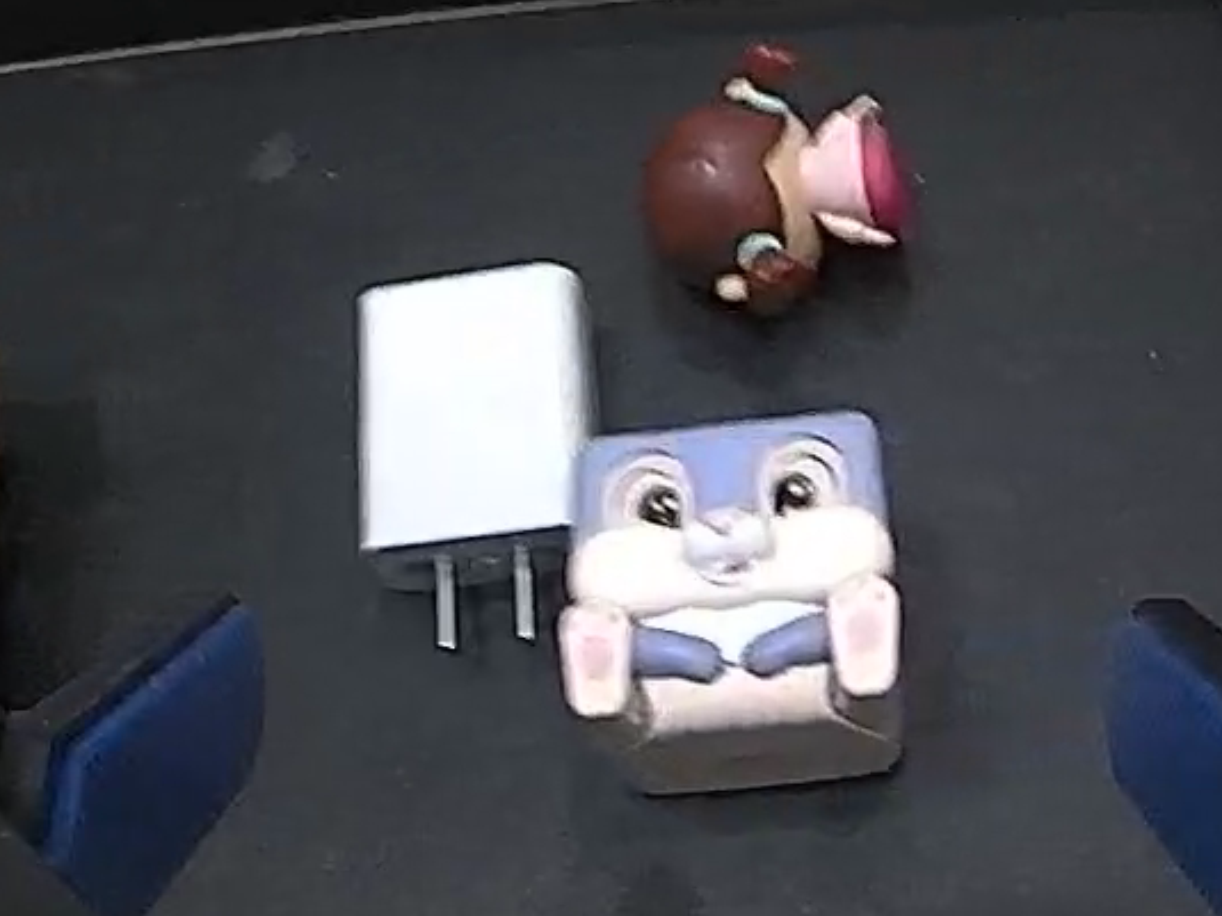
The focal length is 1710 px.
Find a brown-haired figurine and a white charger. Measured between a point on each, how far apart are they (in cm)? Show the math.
Brown-haired figurine: at (752, 183), depth ≈ 27.9 cm
White charger: at (473, 368), depth ≈ 27.4 cm
Gap in the image plane ≈ 5.4 cm
Depth gap = 27.9 - 27.4 = 0.5 cm
Straight-line distance = sqrt(gap in the image plane^2 + depth gap^2) = sqrt(5.4^2 + 0.5^2) = 5.4 cm
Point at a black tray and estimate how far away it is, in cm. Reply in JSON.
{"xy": [156, 142], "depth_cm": 33.8}
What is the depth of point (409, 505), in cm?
26.3
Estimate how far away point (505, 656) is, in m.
0.267
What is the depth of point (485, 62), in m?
0.337
